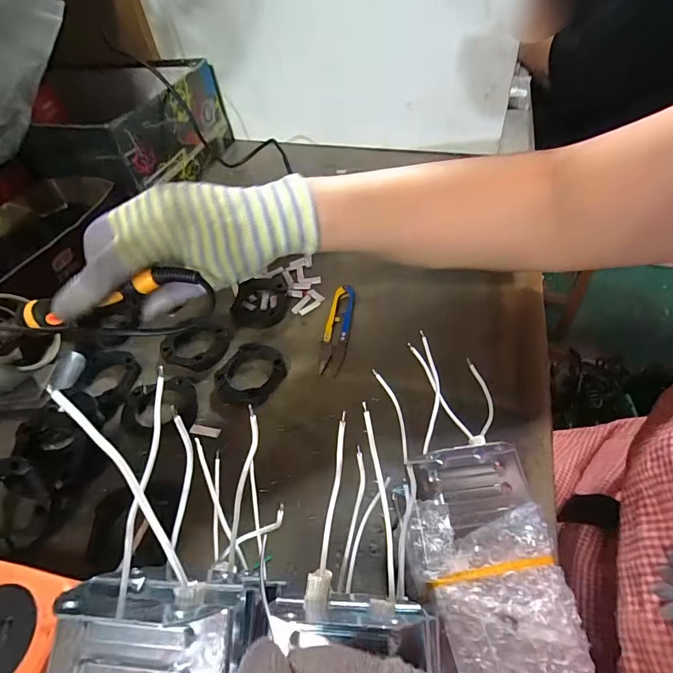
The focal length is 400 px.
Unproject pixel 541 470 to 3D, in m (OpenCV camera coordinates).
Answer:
(0.133, 0.087, 0.261)

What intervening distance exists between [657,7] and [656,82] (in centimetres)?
14.9

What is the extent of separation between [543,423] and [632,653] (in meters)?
0.13

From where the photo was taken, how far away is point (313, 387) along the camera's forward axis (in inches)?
12.84

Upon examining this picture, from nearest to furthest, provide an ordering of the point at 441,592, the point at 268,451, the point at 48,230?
the point at 441,592
the point at 268,451
the point at 48,230

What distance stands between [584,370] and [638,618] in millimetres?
1130

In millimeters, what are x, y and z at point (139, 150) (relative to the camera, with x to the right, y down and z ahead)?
(-226, -213, 461)

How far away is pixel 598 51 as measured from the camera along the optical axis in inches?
28.92

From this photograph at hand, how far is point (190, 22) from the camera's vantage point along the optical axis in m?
0.53

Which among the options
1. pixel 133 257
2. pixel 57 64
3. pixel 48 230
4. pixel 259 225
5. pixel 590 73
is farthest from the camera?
pixel 590 73

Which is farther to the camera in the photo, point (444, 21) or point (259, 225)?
point (444, 21)

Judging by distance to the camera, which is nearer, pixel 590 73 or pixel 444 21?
pixel 444 21

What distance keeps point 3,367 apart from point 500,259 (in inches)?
15.13

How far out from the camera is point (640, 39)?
0.73 m

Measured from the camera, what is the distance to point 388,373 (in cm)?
32.4

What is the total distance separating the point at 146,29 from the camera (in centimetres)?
53.3

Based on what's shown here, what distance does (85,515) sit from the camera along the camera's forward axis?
270 millimetres

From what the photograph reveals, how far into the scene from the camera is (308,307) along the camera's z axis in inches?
15.33

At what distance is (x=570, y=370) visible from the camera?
1189 mm

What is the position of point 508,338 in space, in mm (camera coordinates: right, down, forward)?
(142, 2, 334)

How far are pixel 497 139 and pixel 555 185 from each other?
30.7cm

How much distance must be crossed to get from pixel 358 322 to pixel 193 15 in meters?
0.47

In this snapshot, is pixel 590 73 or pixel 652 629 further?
pixel 590 73
